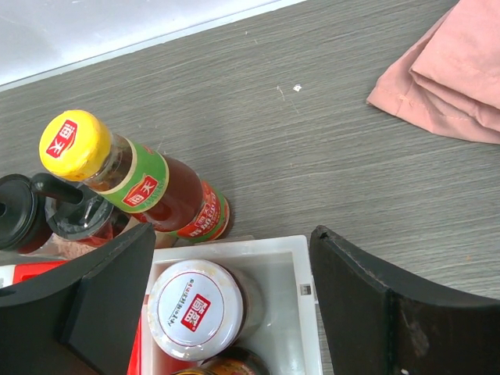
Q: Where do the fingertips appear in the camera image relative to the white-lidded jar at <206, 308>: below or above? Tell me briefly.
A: The fingertips appear above the white-lidded jar at <206, 308> in the camera image.
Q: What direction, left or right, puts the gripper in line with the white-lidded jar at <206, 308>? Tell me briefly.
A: With respect to the fingers, the white-lidded jar at <206, 308> is located on the left.
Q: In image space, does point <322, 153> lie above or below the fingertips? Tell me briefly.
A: In the 2D image, point <322, 153> is above the fingertips.
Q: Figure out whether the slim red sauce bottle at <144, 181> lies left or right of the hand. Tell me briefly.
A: In this image, the slim red sauce bottle at <144, 181> sits on the gripper's left.
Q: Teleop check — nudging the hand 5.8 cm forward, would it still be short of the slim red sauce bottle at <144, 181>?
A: no
